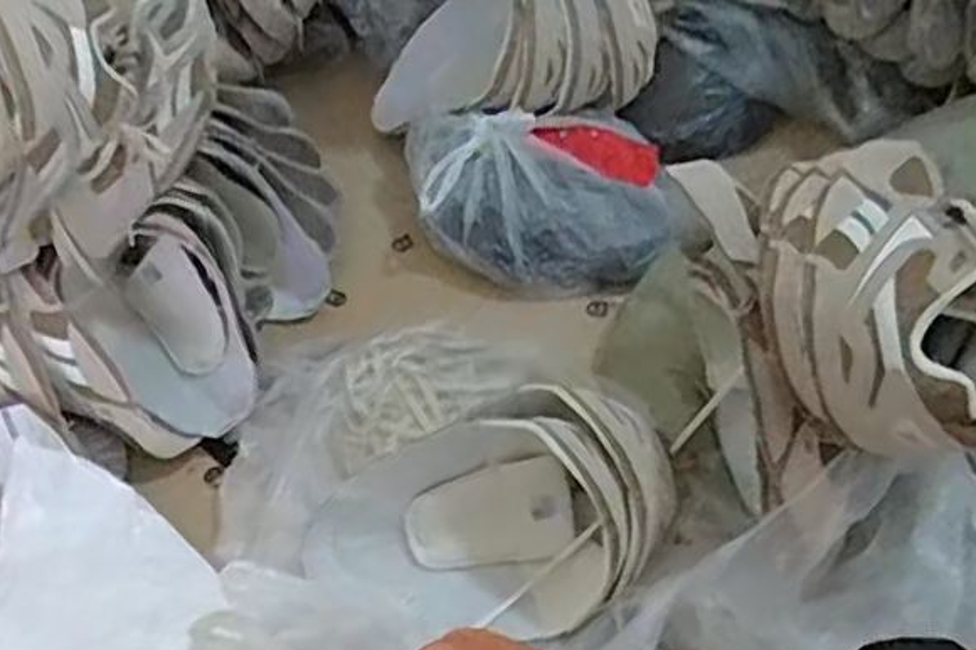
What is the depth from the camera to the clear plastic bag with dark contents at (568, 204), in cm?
98.8
